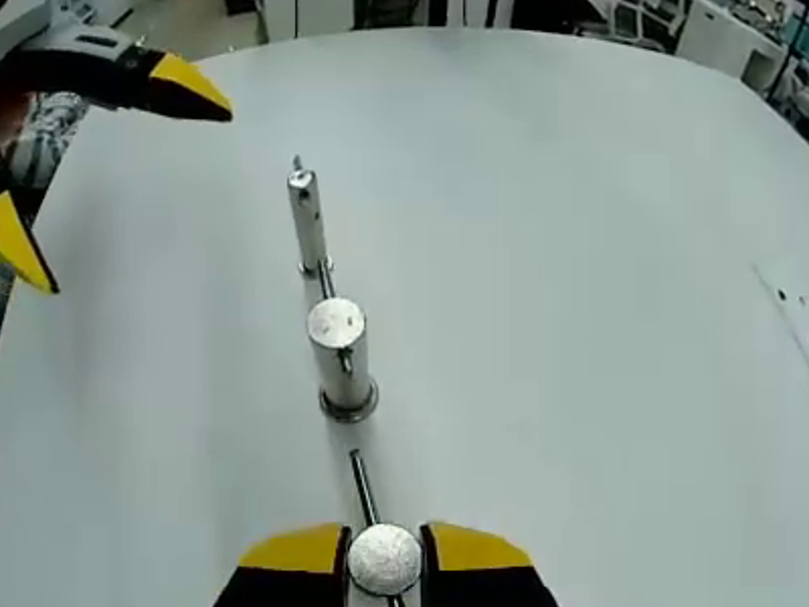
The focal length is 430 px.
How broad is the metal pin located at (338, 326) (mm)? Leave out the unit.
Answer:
18
